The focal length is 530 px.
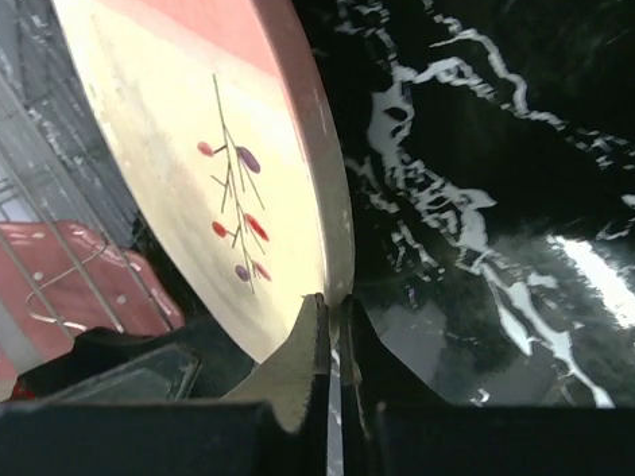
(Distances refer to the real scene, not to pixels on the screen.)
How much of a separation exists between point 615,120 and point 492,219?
42mm

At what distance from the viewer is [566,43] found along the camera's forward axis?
0.314ft

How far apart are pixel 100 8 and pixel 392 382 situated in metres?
0.201

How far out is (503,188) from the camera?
0.125 m

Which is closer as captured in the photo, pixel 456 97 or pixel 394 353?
pixel 394 353

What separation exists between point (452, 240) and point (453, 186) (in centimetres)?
1.8

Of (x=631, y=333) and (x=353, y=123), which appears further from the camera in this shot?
(x=353, y=123)

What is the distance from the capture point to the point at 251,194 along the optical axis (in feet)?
0.631

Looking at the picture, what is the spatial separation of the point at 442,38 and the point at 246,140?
0.080m

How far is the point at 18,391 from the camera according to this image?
27.3cm

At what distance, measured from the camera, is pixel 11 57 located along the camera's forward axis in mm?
423

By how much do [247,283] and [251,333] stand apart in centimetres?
3.0

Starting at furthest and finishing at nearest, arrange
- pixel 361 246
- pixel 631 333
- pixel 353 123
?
pixel 361 246 > pixel 353 123 > pixel 631 333

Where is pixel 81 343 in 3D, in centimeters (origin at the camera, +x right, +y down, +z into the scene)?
(-13.2, 5.9, 30.1)

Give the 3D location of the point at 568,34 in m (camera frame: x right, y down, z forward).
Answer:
(0.046, -0.038, 0.095)

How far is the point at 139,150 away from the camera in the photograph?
26.0 centimetres

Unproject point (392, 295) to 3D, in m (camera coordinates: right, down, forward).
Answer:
(0.027, 0.021, 0.187)

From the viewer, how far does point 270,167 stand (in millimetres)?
170

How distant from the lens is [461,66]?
0.116 meters

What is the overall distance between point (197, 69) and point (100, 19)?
72mm

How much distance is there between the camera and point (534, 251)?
12.8 cm

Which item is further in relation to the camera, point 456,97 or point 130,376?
point 130,376

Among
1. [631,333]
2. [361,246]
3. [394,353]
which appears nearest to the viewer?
[394,353]
